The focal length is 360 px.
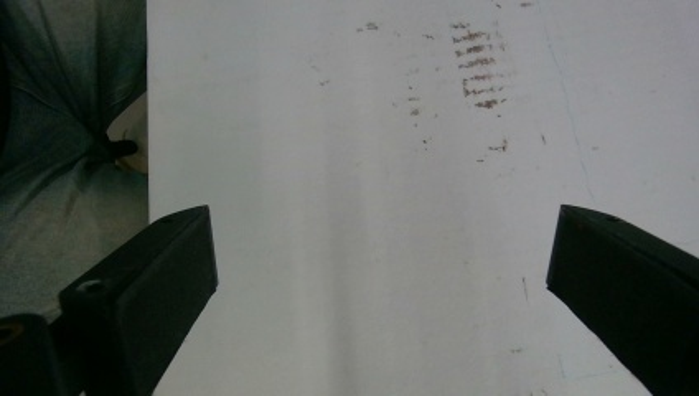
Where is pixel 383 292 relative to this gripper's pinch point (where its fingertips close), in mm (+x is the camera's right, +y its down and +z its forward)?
(13, 55, 117)

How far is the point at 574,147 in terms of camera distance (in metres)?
0.259

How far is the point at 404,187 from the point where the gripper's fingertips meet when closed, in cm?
13.6

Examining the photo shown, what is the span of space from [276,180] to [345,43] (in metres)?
0.115

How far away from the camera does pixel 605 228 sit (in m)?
0.078

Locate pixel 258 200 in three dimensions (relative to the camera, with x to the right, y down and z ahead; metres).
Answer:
(-0.060, 0.002, 0.237)

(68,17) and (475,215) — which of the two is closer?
(475,215)

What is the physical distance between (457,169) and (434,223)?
0.042 meters

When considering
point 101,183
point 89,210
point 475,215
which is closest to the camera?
point 475,215

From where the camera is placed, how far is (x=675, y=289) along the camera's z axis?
6.2cm

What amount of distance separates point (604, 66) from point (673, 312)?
0.281 metres

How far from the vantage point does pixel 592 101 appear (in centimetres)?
26.8

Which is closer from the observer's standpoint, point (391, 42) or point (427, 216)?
point (427, 216)

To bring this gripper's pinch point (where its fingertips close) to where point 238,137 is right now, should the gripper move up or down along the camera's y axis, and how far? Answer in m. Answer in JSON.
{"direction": "up", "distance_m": 0.047}

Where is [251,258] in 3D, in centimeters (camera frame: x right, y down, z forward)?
(-6.2, 3.9, 22.9)

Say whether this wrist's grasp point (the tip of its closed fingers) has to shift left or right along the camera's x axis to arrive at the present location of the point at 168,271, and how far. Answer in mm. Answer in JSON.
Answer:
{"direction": "left", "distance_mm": 46}

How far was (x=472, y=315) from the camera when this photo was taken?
0.755 ft

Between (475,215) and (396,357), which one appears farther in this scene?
(475,215)

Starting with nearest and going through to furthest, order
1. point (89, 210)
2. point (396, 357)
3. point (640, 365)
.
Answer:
point (640, 365), point (396, 357), point (89, 210)

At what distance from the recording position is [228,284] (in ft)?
0.738

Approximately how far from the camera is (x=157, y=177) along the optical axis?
236 millimetres

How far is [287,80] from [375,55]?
0.067 metres

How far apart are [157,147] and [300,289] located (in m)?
0.135

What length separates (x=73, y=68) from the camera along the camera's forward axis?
1.284 ft

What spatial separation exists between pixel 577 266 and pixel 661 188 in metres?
0.241

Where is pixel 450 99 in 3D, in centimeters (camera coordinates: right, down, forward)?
(7.4, -7.1, 26.0)

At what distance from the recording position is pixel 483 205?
0.246 m
